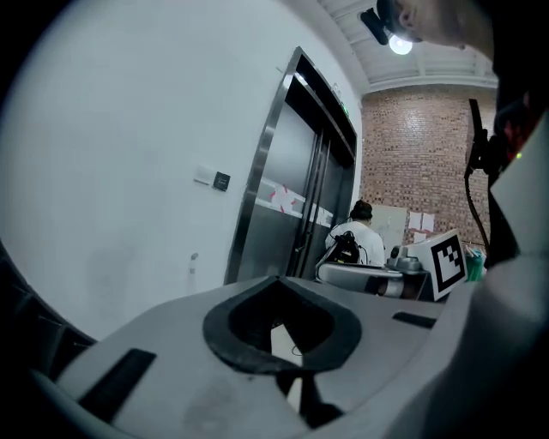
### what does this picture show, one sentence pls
A wide-angle indoor view over a pale grey device, looking past a double door toward a person with their back to the camera.

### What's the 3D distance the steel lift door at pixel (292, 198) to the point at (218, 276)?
The distance is about 1.08 m.

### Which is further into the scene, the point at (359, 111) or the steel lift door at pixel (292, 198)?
I'd go with the point at (359, 111).

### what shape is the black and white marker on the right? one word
Square

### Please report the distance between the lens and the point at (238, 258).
Around 0.83 m.

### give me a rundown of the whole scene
Fisheye view of an indoor space with a white wall on the left, a dark-framed double door in the middle and a brick wall at the back. A person in a white top is facing away near the door, and part of another person's head shows at the top right. A pale grey device with a dark opening fills the foreground, with a black and white marker behind it on the right.

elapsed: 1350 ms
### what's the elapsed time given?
1350 ms

